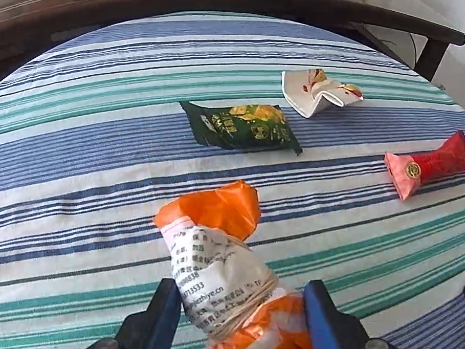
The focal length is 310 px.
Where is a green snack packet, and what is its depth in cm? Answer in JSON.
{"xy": [241, 128], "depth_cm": 21.9}
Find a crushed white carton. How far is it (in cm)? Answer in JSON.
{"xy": [315, 91], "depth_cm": 26.4}
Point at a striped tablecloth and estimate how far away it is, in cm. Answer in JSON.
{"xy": [41, 258], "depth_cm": 15.6}
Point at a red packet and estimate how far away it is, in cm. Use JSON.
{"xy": [429, 166], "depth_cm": 21.8}
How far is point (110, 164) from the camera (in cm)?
20.3
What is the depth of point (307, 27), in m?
0.400
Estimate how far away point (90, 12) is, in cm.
32.1
